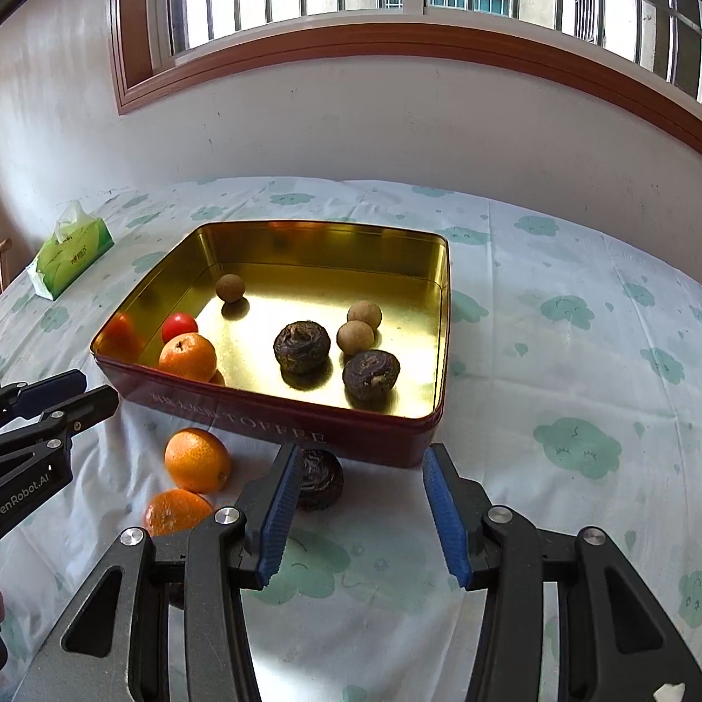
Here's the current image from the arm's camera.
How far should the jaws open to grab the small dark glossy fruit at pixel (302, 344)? 3.8 centimeters.
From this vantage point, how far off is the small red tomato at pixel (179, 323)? 22.3 centimeters.
